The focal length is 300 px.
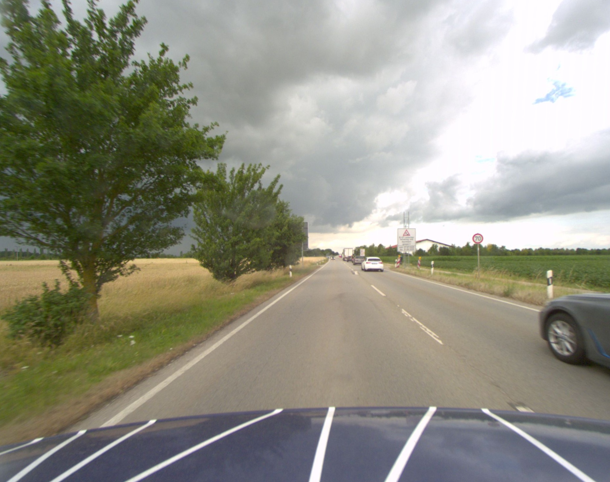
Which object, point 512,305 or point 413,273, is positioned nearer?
point 512,305

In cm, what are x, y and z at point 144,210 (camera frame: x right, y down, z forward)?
(-387, -73, 777)

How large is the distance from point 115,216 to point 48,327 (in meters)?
2.63

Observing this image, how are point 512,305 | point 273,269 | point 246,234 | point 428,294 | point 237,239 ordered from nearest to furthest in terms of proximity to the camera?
1. point 512,305
2. point 428,294
3. point 237,239
4. point 246,234
5. point 273,269

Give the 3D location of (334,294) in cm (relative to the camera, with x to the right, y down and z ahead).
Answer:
(132, 226, 1228)

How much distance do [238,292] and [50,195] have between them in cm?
901

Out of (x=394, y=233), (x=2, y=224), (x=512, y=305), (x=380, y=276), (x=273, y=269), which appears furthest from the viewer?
(x=394, y=233)

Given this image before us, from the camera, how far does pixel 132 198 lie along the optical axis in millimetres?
8300

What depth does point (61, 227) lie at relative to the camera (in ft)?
22.5

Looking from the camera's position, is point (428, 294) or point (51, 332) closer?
point (51, 332)

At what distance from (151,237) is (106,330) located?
2.77m

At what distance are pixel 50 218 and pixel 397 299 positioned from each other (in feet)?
31.7

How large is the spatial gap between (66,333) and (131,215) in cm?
300

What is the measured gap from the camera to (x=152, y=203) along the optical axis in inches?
315

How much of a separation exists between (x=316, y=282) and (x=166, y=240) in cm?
1149

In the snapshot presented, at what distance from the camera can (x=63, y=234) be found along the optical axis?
6.29 meters

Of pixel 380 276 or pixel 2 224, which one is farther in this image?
pixel 380 276

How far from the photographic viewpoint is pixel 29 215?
5.84m

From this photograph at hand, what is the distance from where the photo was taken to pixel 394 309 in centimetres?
870

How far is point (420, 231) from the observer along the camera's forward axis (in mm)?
30838

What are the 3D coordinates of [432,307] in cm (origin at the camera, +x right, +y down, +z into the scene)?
(404, 209, 890)

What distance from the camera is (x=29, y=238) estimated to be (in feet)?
20.4

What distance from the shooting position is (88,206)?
6510 millimetres
